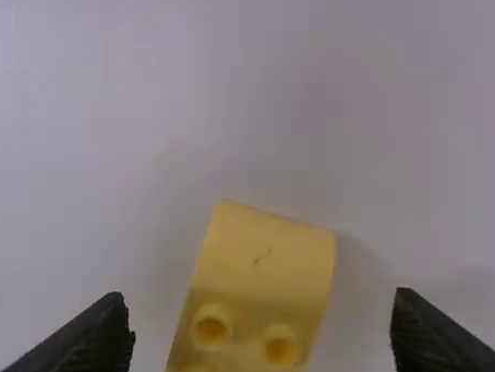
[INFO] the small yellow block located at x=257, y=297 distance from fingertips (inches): 0.2
